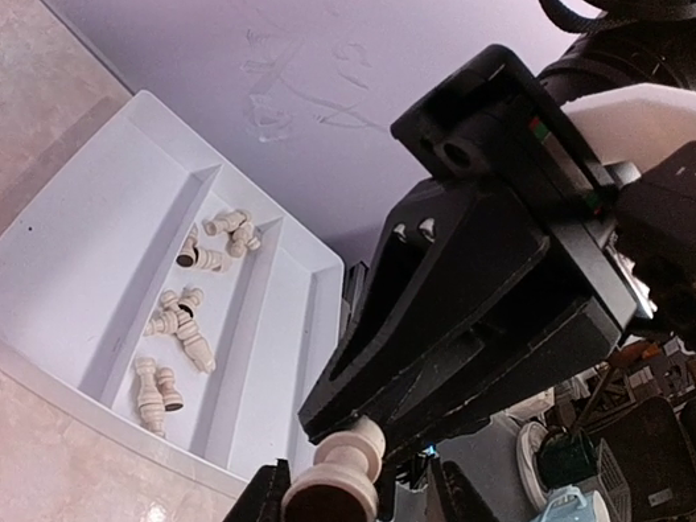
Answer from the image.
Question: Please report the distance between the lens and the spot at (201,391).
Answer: 30.7 centimeters

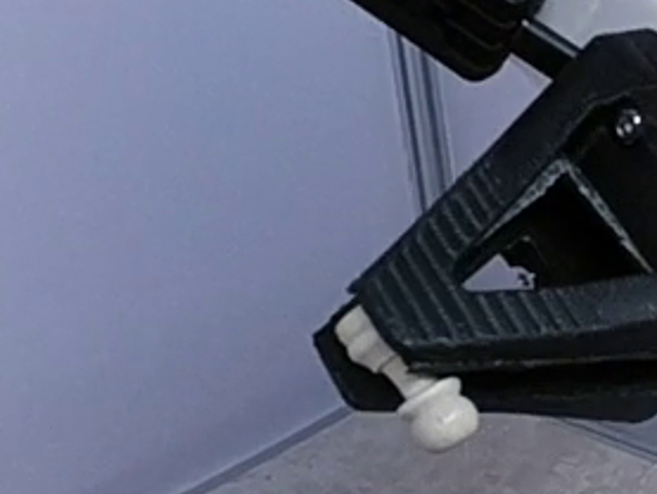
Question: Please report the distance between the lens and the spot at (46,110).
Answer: 58.4 centimeters

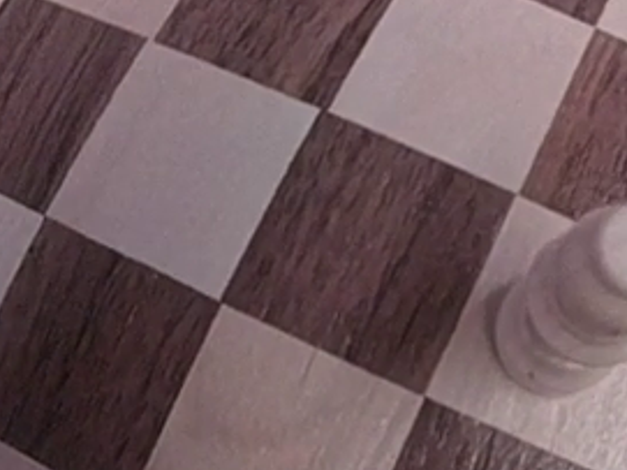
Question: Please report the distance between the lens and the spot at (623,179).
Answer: 11.0 centimeters

